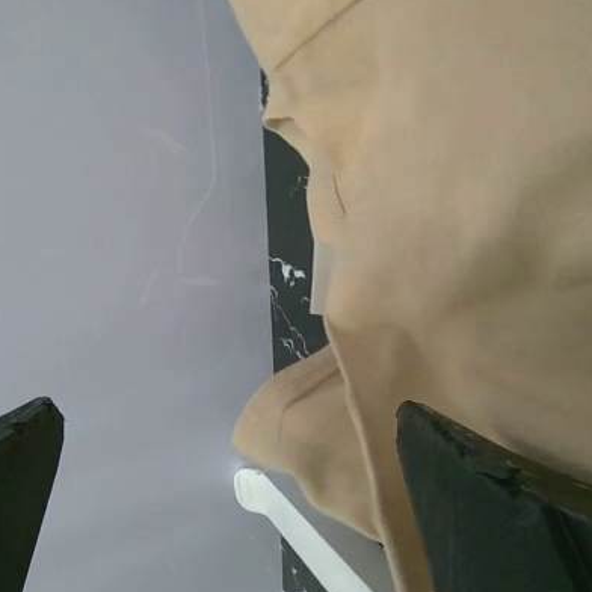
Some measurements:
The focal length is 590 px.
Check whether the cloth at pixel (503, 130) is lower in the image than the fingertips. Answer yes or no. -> no
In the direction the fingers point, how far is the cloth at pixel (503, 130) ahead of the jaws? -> ~1.6 inches
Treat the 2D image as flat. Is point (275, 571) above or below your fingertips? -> below
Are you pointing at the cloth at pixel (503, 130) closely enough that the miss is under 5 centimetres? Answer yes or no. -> no
